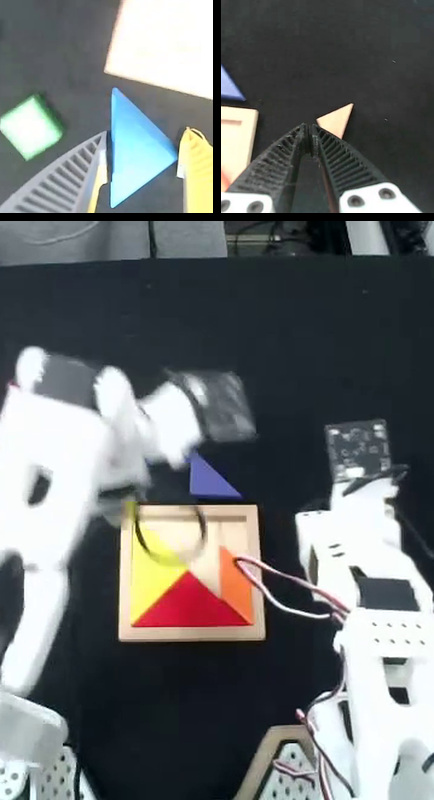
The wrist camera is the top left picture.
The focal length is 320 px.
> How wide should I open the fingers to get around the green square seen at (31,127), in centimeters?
Probably around 4.3 cm.
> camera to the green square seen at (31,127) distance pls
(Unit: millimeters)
Roughly 234 mm.
